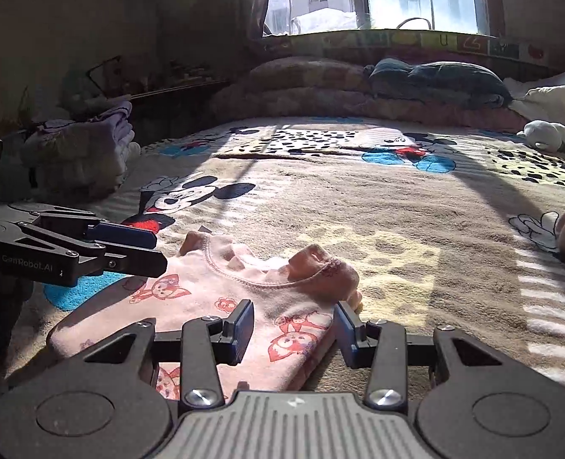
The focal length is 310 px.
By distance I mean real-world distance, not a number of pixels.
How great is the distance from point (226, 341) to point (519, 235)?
0.323 metres

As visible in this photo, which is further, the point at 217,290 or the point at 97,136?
the point at 97,136

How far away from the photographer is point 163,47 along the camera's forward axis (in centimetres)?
189.8

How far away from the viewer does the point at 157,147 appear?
3.111 ft

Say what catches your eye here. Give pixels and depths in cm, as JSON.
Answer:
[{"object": "cartoon-mouse blanket", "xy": [403, 210], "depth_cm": 34.4}]

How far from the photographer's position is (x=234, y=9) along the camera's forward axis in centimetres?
145.5

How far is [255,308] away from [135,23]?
2.330 meters

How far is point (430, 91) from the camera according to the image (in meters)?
0.961

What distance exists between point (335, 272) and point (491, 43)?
1550 mm

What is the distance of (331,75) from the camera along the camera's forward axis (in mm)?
1190

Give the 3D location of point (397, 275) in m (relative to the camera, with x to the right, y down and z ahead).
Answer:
(0.095, 0.038, 0.246)

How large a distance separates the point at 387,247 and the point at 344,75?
3.634ft

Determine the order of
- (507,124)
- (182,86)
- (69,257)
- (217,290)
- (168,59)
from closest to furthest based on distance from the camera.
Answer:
(69,257)
(217,290)
(507,124)
(182,86)
(168,59)

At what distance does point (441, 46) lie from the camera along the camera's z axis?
1165 mm

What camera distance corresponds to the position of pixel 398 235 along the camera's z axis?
0.300 meters

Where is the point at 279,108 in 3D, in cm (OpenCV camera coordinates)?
(-1.6, -50.5, 123.9)

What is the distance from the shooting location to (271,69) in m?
1.323

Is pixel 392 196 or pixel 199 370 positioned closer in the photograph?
pixel 199 370
